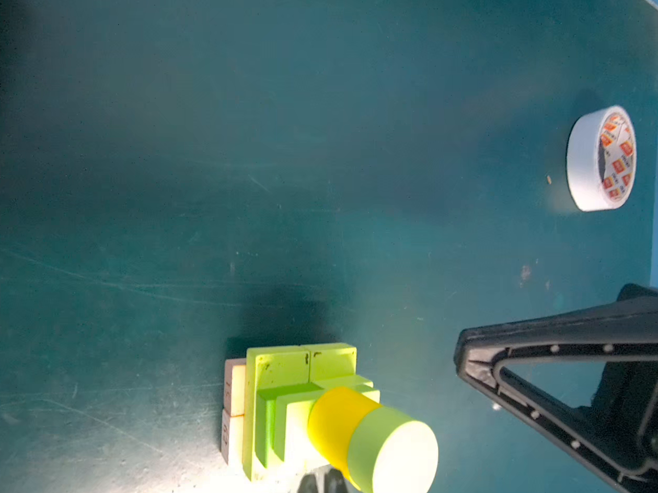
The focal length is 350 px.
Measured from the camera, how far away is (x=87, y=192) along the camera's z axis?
15.6 cm

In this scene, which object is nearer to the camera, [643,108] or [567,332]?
[567,332]

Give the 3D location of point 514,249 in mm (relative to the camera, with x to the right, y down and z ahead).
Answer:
(167, 5, 319)

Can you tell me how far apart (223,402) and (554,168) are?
0.357 meters

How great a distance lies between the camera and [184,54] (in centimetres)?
17.9

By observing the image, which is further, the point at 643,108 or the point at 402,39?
the point at 643,108

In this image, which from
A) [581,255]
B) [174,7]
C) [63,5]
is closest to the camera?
[63,5]

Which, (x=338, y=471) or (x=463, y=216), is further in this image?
(x=463, y=216)

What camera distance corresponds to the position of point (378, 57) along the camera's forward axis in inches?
9.50

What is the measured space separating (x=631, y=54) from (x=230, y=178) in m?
0.497

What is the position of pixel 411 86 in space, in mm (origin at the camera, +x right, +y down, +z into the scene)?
(57, -103, 256)

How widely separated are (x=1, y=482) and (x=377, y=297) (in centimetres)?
20.7

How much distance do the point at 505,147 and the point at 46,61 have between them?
0.314 metres

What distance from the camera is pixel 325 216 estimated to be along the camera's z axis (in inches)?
8.62

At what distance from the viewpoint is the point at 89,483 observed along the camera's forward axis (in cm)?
15.1

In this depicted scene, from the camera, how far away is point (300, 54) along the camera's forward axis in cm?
21.2

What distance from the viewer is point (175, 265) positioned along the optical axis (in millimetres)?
173

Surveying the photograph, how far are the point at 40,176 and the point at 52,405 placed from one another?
0.301ft

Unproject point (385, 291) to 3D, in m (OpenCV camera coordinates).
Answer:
(0.039, 0.031, 0.243)

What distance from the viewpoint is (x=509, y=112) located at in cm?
31.5

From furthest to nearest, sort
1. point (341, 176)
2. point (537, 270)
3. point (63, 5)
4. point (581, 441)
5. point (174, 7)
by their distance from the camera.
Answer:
point (537, 270) > point (341, 176) > point (174, 7) > point (63, 5) > point (581, 441)

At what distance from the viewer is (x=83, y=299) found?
153 mm
